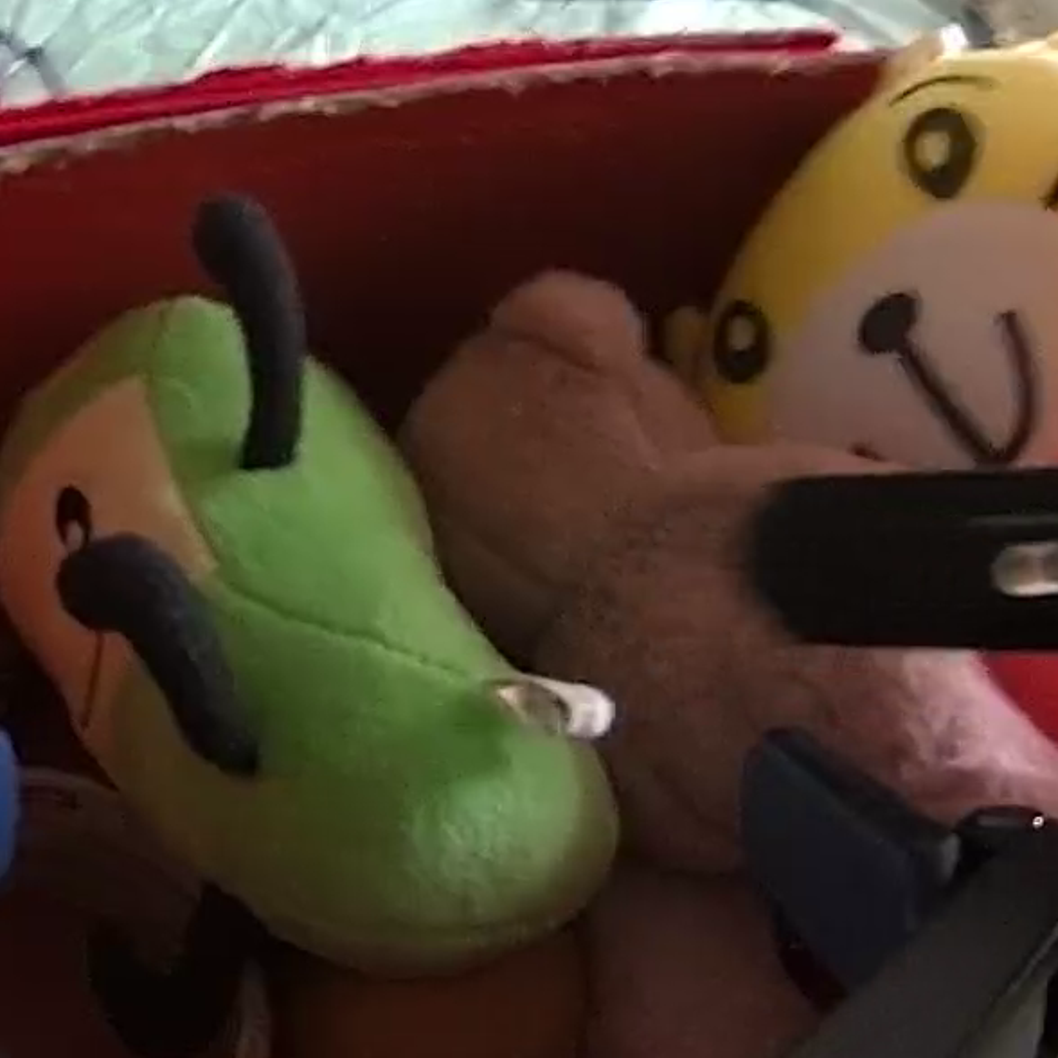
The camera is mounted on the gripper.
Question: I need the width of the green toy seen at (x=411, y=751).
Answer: 6.1 cm

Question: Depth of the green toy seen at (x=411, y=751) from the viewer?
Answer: 17.1 cm

